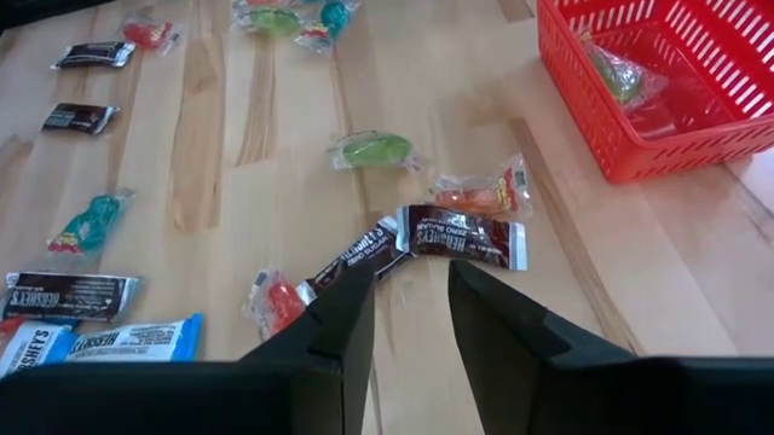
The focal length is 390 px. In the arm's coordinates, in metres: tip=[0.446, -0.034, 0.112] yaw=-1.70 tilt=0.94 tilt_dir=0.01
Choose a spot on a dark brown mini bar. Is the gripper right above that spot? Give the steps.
Dark brown mini bar: pixel (463, 236)
Spot straight below the gripper: (446, 366)
Error right in the picture ~ 0.015 m
Error up in the picture ~ 0.065 m
Picture right, in the arm's axes = (cos(yaw), sin(yaw)) = (cos(-1.70), sin(-1.70)) = (-0.129, -0.992)
Picture up, in the arm's axes = (-sin(yaw), cos(yaw)) = (0.992, -0.129)
Move = error right * picture right + error up * picture up = 0.015 * (-0.129, -0.992) + 0.065 * (0.992, -0.129) = (0.063, -0.023) m
Target = tip + move = (0.446, -0.034) + (0.063, -0.023) = (0.509, -0.057) m
Distance to move = sqrt(0.063**2 + (-0.023)**2) = 0.067 m
Lined up (within 0.02 m)? 0.067 >= 0.02, so no
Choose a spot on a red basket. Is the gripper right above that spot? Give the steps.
Red basket: pixel (677, 90)
Spot straight below the gripper: (446, 366)
Error right in the picture ~ 0.162 m
Error up in the picture ~ 0.163 m
Picture right, in the arm's axes = (cos(yaw), sin(yaw)) = (cos(-1.70), sin(-1.70)) = (-0.129, -0.992)
Picture up, in the arm's axes = (-sin(yaw), cos(yaw)) = (0.992, -0.129)
Move = error right * picture right + error up * picture up = 0.162 * (-0.129, -0.992) + 0.163 * (0.992, -0.129) = (0.141, -0.182) m
Target = tip + move = (0.446, -0.034) + (0.141, -0.182) = (0.587, -0.216) m
Distance to move = sqrt(0.141**2 + (-0.182)**2) = 0.230 m
Lined up (within 0.02 m)? 0.230 >= 0.02, so no
